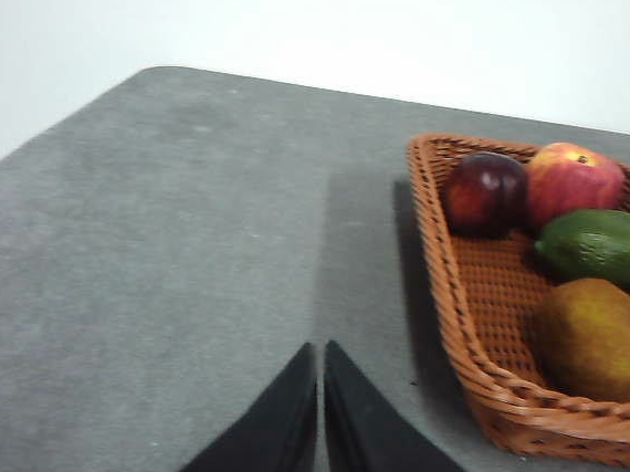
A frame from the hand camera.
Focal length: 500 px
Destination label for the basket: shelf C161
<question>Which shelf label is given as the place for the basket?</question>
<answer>Shelf C161</answer>
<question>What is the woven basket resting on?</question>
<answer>The woven basket is resting on a grey surface.</answer>
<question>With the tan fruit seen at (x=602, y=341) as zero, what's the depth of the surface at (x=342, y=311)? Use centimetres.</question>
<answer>7.3</answer>
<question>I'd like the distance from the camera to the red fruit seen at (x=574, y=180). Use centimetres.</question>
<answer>36.1</answer>
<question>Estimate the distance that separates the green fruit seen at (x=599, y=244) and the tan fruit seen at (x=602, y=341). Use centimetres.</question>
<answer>10.2</answer>
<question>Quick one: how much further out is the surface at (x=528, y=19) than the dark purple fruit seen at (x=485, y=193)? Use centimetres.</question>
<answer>28.8</answer>
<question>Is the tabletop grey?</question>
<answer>Yes, it is grey.</answer>
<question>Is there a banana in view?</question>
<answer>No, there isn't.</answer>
